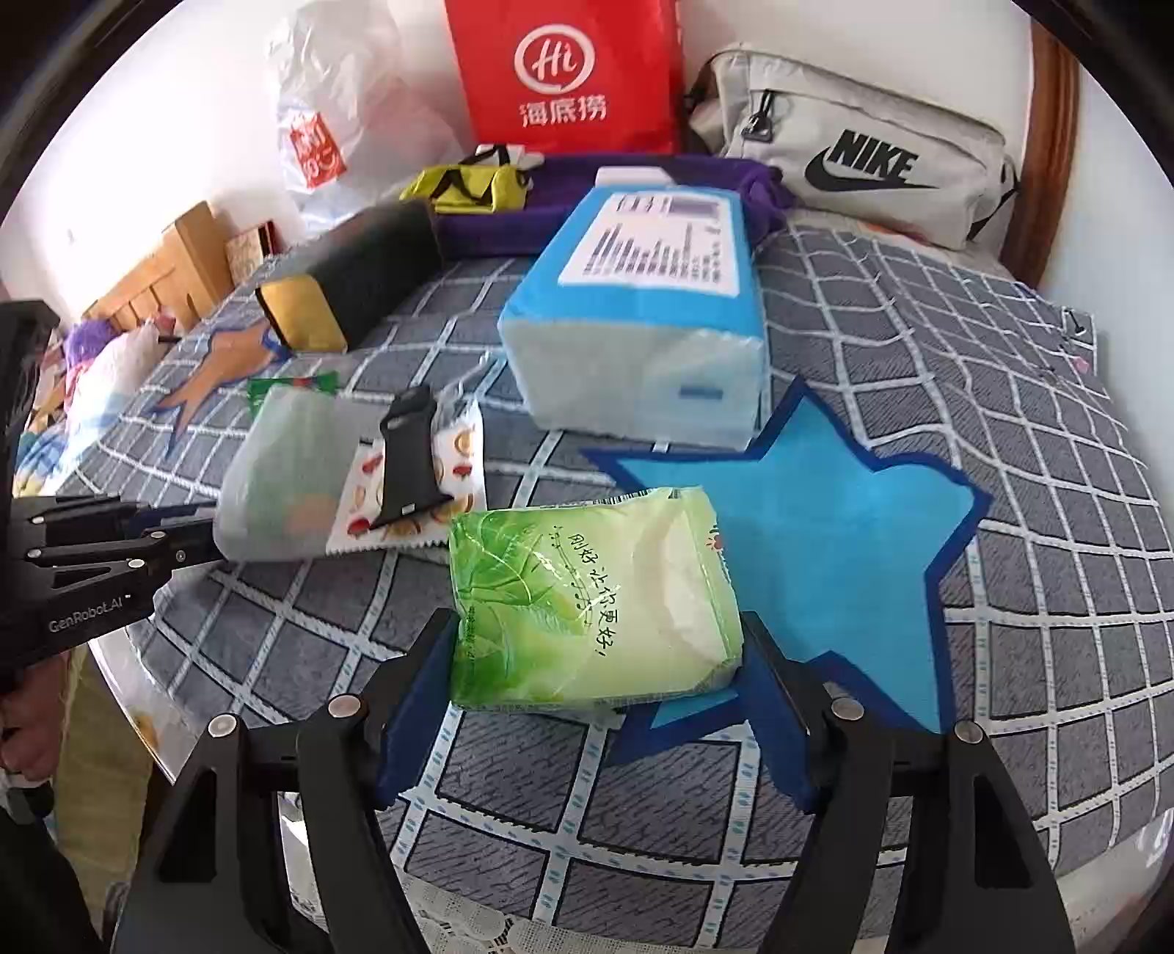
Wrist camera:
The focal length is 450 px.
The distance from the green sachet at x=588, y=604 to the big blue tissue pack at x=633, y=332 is 0.084 m.
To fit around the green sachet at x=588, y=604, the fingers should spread 0.069 m.
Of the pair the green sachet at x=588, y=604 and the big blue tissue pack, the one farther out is the big blue tissue pack.
